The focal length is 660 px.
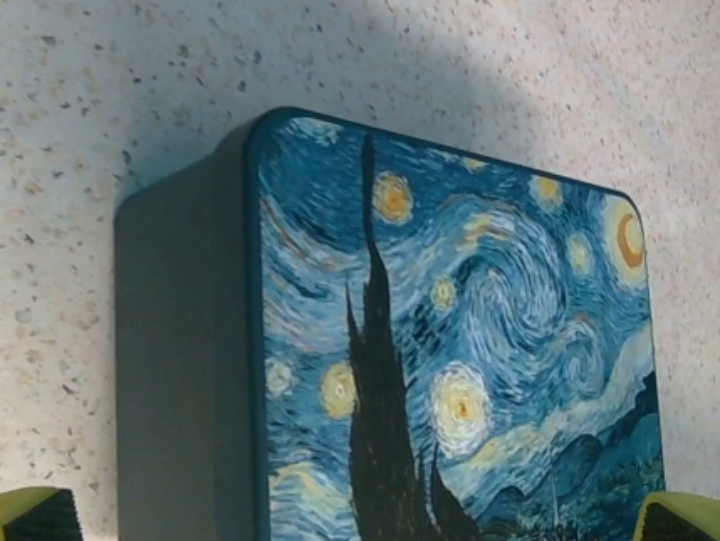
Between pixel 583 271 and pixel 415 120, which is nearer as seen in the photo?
pixel 583 271

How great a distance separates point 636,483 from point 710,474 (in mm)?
351

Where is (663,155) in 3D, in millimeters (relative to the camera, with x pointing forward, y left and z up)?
(429, -197, 75)

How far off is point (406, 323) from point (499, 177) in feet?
0.174

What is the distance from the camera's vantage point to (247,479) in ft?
0.429

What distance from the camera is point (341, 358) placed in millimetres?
146

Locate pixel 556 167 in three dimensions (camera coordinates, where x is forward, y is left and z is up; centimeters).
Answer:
(34.2, -10.2, 5.3)

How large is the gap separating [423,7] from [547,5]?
0.094 metres

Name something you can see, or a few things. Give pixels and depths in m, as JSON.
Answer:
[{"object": "painted box", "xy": [445, 385], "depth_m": 0.170}]

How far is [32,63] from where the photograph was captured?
0.170 metres

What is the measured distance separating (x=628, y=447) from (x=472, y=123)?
14.9cm

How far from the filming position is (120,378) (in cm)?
18.6

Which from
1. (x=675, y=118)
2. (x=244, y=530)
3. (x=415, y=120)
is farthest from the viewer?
(x=675, y=118)

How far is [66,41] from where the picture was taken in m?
0.175

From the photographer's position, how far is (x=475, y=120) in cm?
29.6

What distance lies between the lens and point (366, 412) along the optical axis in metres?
0.150

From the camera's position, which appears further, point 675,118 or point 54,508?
point 675,118

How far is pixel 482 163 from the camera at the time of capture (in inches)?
7.03
